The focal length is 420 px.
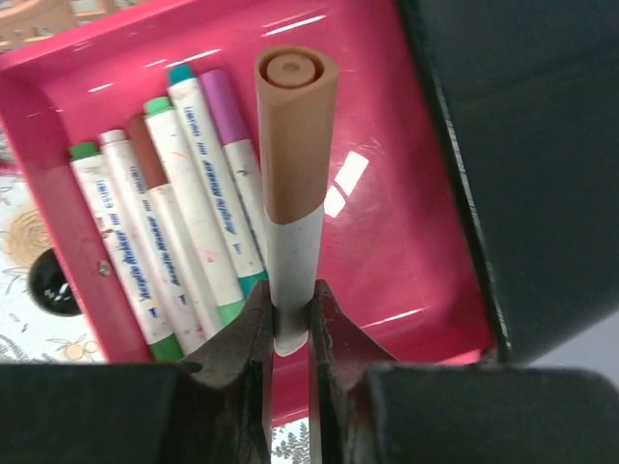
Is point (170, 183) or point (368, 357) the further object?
point (170, 183)

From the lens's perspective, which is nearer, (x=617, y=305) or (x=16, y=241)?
(x=617, y=305)

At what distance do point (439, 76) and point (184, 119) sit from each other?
99 millimetres

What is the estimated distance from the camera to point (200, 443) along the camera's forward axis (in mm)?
43

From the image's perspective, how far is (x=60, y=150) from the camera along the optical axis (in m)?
0.166

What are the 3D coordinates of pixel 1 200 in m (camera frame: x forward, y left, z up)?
(0.253, 0.193, 0.020)

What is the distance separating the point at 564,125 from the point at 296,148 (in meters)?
0.127

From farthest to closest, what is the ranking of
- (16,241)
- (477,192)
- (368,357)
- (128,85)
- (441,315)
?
(16,241)
(441,315)
(128,85)
(477,192)
(368,357)

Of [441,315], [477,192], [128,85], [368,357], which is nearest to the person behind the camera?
[368,357]

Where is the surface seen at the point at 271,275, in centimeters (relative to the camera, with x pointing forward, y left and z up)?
(10.8, 1.0, -1.1)

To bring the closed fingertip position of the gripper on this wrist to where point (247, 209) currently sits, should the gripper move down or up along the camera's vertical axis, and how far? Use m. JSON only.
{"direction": "up", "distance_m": 0.030}

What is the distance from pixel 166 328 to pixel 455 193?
0.440 ft

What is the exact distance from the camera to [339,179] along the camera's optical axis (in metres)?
0.188

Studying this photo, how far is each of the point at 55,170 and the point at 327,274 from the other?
0.395ft

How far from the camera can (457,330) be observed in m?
0.189

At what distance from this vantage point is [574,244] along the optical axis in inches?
6.21

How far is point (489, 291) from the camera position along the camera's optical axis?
150 mm

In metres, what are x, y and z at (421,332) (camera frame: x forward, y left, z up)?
(0.200, -0.053, -0.048)

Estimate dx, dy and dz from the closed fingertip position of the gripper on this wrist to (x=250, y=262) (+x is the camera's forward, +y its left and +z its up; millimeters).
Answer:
(33, 19, 7)

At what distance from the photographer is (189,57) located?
0.557 ft

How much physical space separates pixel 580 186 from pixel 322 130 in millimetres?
131

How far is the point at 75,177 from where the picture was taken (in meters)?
0.171

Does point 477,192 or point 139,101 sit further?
point 139,101

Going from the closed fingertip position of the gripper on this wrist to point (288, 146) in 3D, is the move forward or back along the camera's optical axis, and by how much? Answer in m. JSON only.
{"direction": "back", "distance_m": 0.080}

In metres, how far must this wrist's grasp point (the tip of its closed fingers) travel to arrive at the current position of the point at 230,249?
0.043

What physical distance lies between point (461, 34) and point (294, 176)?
0.097m

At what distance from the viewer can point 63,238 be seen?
0.151 m
